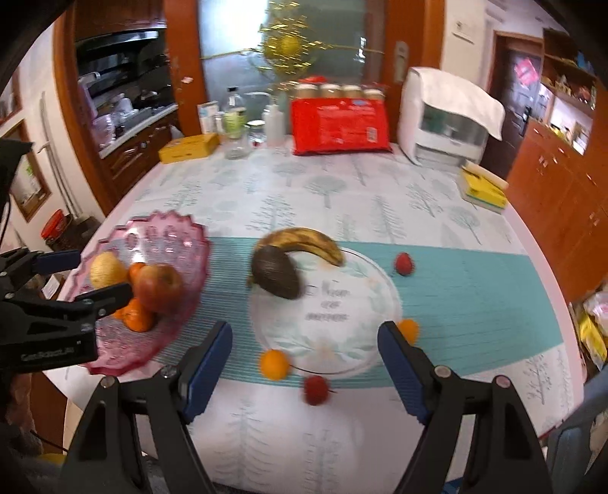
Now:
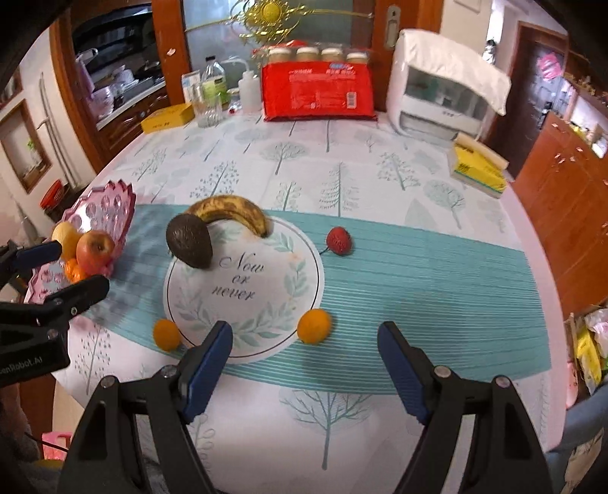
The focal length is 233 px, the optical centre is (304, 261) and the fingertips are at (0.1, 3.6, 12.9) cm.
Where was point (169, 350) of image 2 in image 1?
[277, 380]
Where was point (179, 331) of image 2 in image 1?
[285, 360]
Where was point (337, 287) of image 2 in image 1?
[412, 303]
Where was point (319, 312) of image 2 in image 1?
[404, 324]
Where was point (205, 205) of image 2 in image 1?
[278, 237]
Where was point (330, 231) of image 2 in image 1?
[396, 257]
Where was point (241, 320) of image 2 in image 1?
[341, 339]
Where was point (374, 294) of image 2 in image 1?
[441, 305]
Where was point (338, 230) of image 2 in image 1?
[402, 255]
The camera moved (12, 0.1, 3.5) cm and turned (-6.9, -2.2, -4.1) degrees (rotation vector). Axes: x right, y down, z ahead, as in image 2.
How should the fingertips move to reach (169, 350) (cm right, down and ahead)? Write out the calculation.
Same point in image 1: (277, 380)
Lens distortion: too large to triangulate
Depth by eye ≈ 20.5 cm
Right of the camera ≈ -14.5 cm
Down from the camera ≈ 9.5 cm
From the fingertips = (right, down, depth) - fingertips = (-14.5, 9.5, 20.5) - (0.1, 3.6, 12.9) = (-14.6, 5.9, 7.6) cm
Between the fingers? no
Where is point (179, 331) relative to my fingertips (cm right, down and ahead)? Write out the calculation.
Same point in image 1: (285, 360)
Lens distortion: too large to triangulate
Depth by eye ≈ 21.8 cm
Right of the camera ≈ -13.6 cm
Down from the camera ≈ 7.5 cm
From the fingertips = (right, down, depth) - fingertips = (-13.6, 7.5, 21.8) - (0.1, 3.6, 12.9) = (-13.7, 3.9, 8.9) cm
Between the fingers? no
